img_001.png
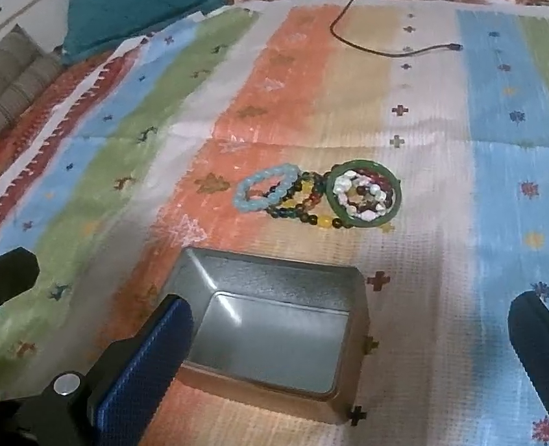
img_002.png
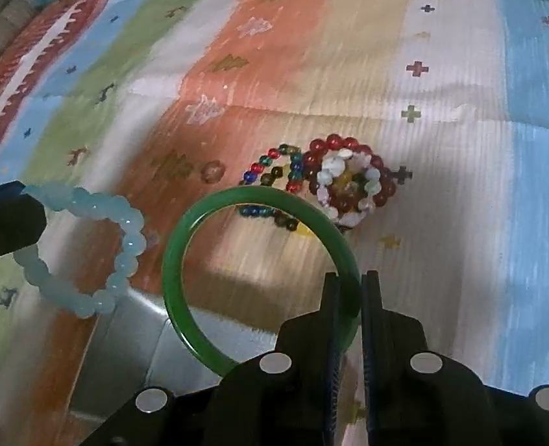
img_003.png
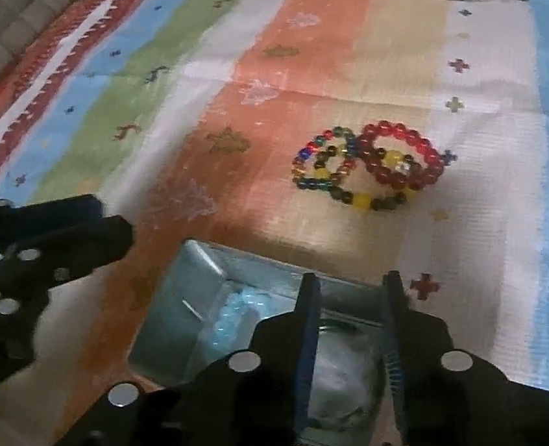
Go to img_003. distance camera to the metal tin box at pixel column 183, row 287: 0.24 meters.
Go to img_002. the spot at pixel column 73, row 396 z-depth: 0.19 meters.
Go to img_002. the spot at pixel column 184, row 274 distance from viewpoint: 0.29 meters.
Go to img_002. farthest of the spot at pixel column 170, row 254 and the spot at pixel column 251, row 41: The spot at pixel column 251, row 41.
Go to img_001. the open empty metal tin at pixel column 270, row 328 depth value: 0.31 meters.
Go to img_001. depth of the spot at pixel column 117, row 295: 0.36 meters.
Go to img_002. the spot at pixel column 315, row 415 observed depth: 0.07 meters.
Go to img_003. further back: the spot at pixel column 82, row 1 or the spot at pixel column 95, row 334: The spot at pixel column 82, row 1.
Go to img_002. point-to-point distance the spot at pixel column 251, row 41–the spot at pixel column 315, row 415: 0.40 meters.
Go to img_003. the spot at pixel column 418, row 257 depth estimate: 0.26 meters.
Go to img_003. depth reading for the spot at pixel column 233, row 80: 0.40 meters.
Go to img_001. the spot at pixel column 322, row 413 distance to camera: 0.23 meters.
